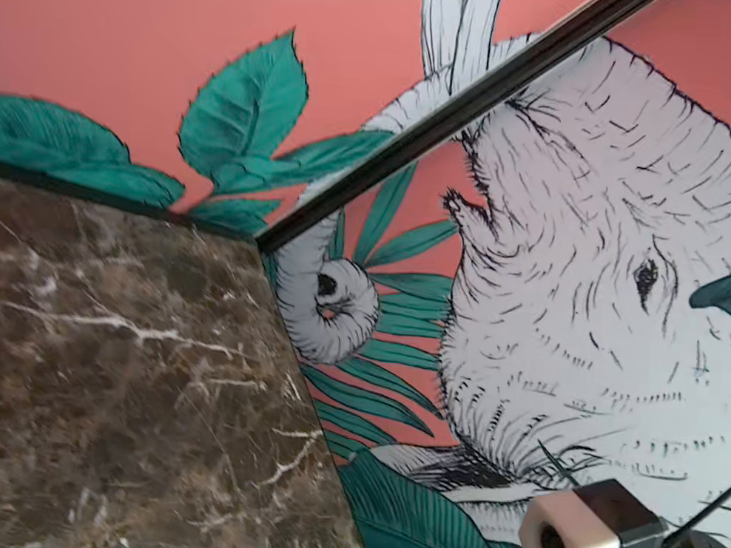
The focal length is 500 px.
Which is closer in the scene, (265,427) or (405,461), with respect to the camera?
(265,427)

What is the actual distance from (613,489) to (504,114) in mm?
614

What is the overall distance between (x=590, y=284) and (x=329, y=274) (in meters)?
0.394

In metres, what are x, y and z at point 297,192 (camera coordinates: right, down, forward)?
(-0.109, -0.118, 0.799)

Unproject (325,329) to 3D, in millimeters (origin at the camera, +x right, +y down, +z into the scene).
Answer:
(-68, 88, 826)

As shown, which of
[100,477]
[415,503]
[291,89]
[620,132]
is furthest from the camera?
[415,503]

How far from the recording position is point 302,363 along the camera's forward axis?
83.9 centimetres

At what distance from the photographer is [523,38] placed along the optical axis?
70.7 cm

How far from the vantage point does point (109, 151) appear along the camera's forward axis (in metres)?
0.549

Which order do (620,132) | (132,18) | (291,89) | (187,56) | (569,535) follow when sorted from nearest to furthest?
1. (569,535)
2. (132,18)
3. (187,56)
4. (291,89)
5. (620,132)

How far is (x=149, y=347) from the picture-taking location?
0.512 m

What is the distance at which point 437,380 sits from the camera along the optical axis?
741 millimetres

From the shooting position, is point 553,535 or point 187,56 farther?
point 187,56

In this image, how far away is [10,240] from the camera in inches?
16.95

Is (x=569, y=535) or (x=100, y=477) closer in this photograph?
(x=569, y=535)

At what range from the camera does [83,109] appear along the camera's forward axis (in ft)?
1.602

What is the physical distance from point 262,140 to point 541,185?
384mm

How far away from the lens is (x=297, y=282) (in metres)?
0.859

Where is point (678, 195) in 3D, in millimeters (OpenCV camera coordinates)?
(388, -89, 641)

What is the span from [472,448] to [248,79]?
1.766ft

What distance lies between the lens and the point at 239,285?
2.334 feet

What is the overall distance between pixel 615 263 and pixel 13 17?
67.6 centimetres

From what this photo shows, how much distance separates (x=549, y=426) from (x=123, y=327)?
21.40 inches
